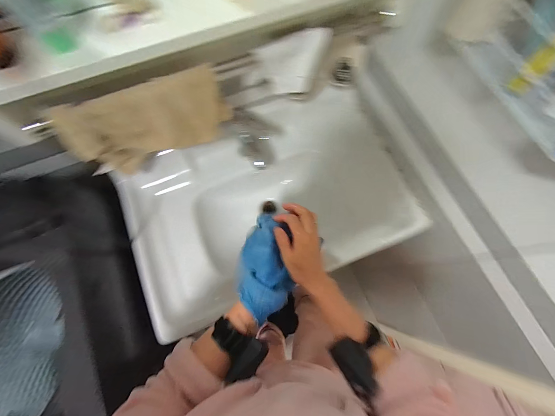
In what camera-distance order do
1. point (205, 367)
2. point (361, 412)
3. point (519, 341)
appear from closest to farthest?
point (361, 412) → point (205, 367) → point (519, 341)

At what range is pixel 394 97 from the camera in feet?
1.87

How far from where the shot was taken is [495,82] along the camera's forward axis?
30.7 centimetres

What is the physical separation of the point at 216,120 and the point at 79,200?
1.220ft

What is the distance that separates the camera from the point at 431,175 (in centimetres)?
55.4

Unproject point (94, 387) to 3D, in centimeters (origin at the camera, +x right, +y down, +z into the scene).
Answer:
(-32.3, 31.6, 41.9)

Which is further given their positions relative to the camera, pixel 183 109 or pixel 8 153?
pixel 8 153

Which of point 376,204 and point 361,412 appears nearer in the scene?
point 361,412

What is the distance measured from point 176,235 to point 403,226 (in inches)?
23.70

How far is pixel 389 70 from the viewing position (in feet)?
1.80

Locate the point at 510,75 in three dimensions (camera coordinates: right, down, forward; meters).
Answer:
(0.285, -0.162, 0.290)

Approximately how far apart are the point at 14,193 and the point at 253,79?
0.55 m

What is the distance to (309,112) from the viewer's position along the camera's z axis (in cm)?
66.9

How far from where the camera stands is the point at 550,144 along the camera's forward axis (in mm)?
283

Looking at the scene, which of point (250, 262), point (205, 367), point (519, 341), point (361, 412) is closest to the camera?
point (361, 412)

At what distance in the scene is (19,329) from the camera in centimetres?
77.1

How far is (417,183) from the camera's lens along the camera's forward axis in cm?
60.3

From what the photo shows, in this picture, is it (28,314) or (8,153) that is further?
(28,314)

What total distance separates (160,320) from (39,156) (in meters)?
0.48

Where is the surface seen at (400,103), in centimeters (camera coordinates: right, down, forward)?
(29.2, -24.9, 56.4)

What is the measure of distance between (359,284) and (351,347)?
1149mm

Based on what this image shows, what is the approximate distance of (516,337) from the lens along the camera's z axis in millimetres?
506

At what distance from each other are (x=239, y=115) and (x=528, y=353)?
2.615ft
